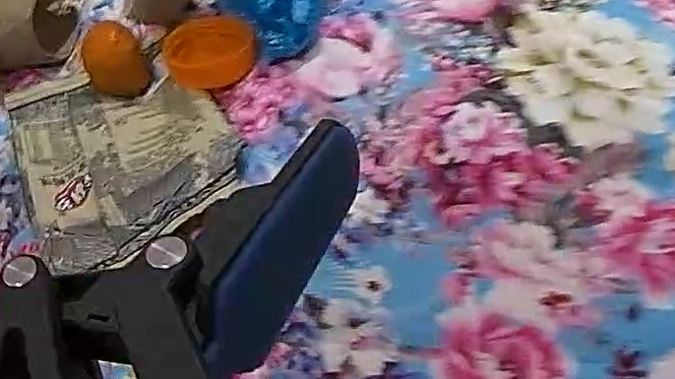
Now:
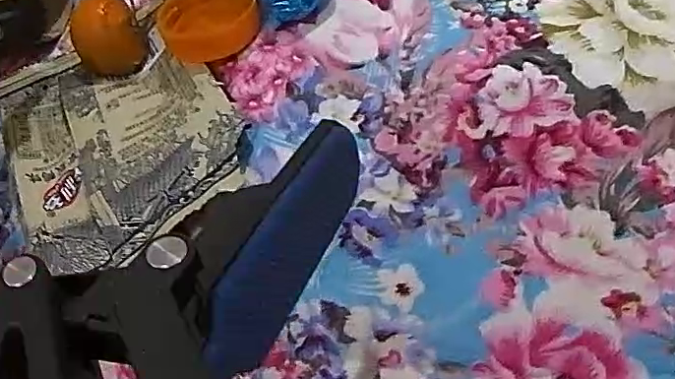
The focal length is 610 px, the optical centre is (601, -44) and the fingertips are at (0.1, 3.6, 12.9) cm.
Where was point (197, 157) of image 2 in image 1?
[198, 169]
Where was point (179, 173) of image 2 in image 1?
[182, 183]
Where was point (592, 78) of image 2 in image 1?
[542, 116]
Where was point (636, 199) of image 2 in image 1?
[574, 218]
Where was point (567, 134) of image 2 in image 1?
[518, 162]
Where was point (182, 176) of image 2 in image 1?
[185, 185]
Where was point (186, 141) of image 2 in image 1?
[189, 156]
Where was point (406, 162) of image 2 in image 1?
[380, 182]
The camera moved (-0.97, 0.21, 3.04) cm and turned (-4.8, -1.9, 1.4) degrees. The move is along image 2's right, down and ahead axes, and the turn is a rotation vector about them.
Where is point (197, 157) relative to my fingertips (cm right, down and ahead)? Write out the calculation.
Same point in image 1: (198, 169)
Lens distortion: too large to triangulate
Depth by eye ≈ 14.3 cm
Right of the camera ≈ -11.9 cm
Down from the camera ≈ 5.9 cm
From the fingertips = (right, down, depth) - fingertips = (-11.9, 5.9, 14.3) - (0.1, 3.6, 12.9) = (-12.0, 2.3, 1.4) cm
Between the fingers? no
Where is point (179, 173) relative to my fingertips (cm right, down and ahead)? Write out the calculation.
Same point in image 1: (182, 183)
Lens distortion: too large to triangulate
Depth by eye ≈ 13.7 cm
Right of the camera ≈ -12.2 cm
Down from the camera ≈ 6.3 cm
From the fingertips = (right, down, depth) - fingertips = (-12.2, 6.3, 13.7) - (0.1, 3.6, 12.9) = (-12.3, 2.7, 0.8) cm
Between the fingers? no
